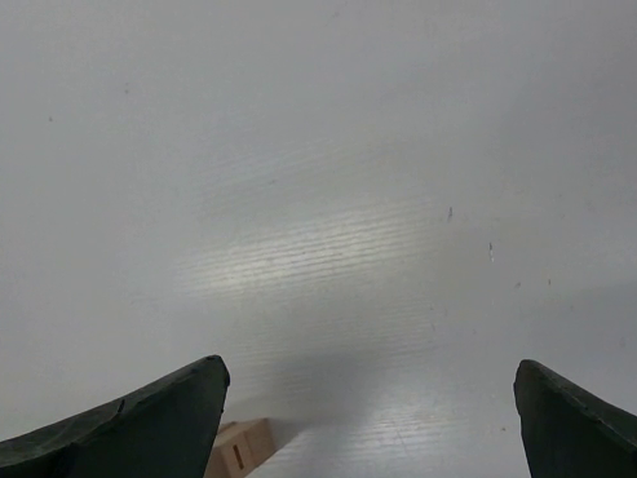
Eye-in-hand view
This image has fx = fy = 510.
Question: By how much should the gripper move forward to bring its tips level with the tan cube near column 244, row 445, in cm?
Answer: 7.7 cm.

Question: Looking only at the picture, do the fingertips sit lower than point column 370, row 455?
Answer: No.

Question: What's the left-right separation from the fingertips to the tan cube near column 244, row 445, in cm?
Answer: 9.8 cm to the left.

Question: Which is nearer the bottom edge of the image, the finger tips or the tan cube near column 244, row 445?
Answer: The tan cube near column 244, row 445.

